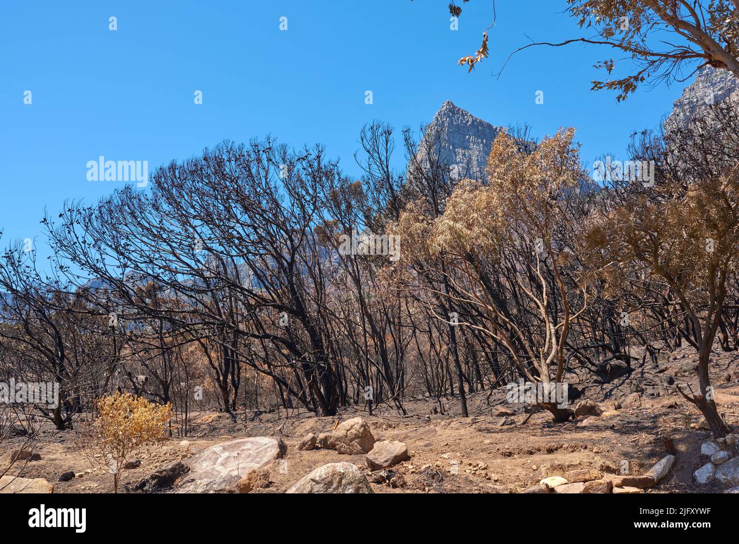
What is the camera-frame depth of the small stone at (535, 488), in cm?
592.2
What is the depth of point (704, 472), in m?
6.02
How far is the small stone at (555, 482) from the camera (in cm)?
600.4
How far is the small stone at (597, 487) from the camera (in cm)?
567.2
